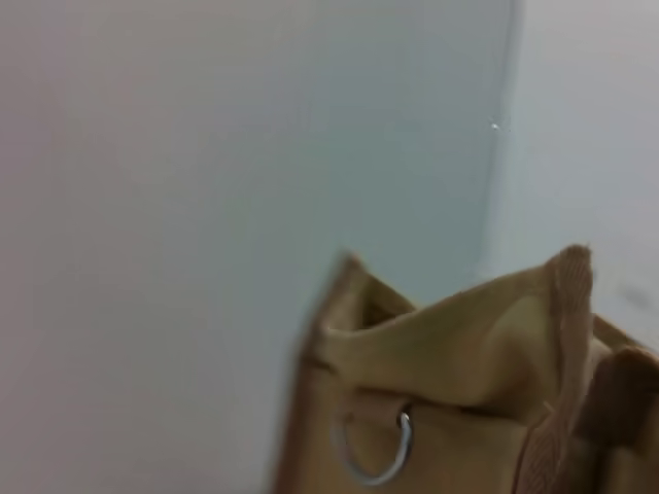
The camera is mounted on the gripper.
Query: Identify the one closer to the camera: point 594,157 or point 194,478.
a) point 594,157
b) point 194,478
Result: b
Query: Identify the one closer to the camera: point 513,180 or point 249,175.
a) point 249,175
b) point 513,180
Result: a
Query: Identify the one closer to the camera: point 123,382 or point 469,148.
a) point 123,382
b) point 469,148
Result: a
Query: Can you tell how far point 234,267 is from the camera?
a) 330 millimeters
b) 537 millimeters
Result: b
